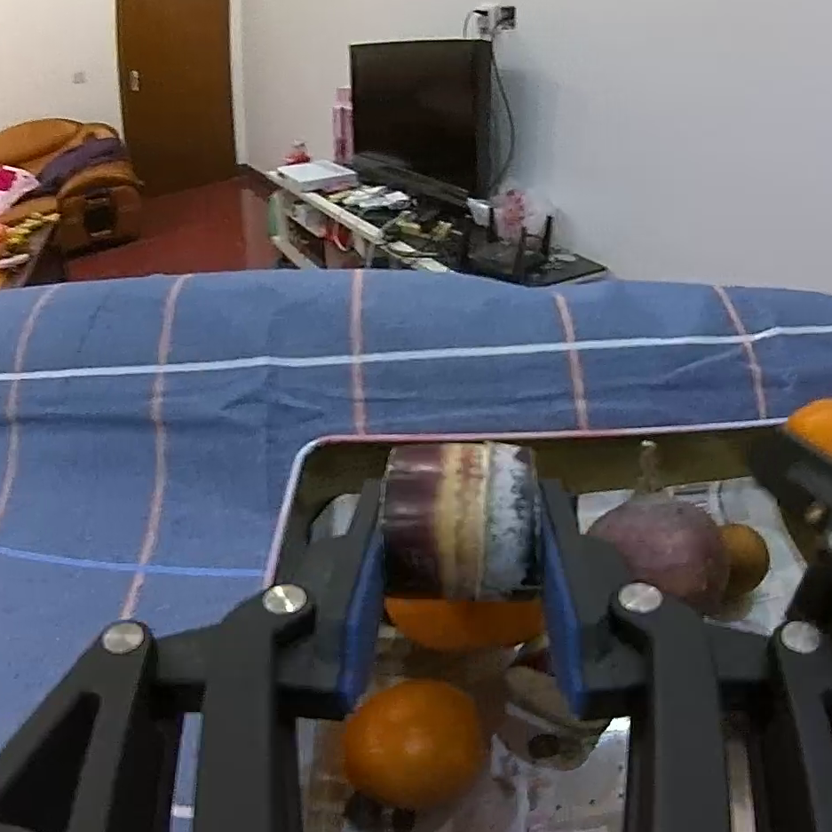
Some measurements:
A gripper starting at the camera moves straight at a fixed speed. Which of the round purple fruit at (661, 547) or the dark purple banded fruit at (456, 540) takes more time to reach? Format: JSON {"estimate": "the round purple fruit"}
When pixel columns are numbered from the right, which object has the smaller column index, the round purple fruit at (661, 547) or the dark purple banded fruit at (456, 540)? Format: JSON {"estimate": "the round purple fruit"}
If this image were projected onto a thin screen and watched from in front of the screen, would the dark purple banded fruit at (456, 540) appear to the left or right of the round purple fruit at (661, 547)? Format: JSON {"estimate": "left"}
